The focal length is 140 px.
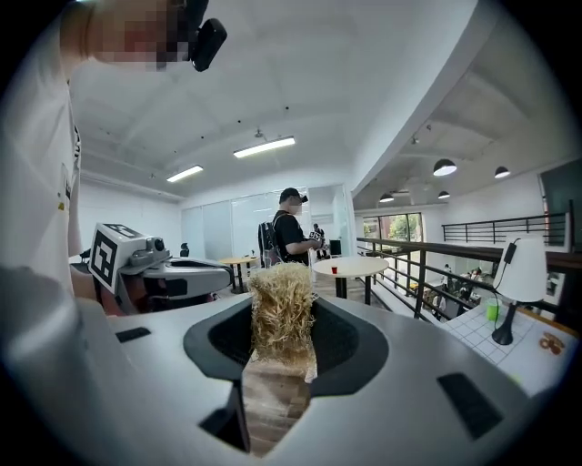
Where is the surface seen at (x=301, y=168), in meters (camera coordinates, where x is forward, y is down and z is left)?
(3.411, -1.557, -0.362)

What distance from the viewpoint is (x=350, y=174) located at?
3.121 m

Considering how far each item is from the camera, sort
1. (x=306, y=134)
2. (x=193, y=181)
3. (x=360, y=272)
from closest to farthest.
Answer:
(x=360, y=272) → (x=306, y=134) → (x=193, y=181)

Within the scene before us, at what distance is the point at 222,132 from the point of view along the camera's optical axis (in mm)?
2659

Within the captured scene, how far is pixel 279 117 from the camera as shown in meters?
2.454

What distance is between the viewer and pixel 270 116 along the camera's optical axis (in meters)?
2.420

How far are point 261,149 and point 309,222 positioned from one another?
6.587ft

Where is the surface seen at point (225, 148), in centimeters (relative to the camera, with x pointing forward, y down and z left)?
(314.6, -209.4, 161.8)

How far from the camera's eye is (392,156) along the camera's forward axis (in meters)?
1.514

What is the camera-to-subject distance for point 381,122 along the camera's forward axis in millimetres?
1303

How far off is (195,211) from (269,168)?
9.262ft

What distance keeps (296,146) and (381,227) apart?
17.704 ft

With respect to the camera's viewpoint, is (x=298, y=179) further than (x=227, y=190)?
No

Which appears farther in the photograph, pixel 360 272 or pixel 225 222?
pixel 225 222

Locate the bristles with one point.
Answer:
(282,313)

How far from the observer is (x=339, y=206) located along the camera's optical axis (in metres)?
3.425

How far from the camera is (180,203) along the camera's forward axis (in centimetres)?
428.0

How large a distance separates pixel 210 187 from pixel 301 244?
411.5cm
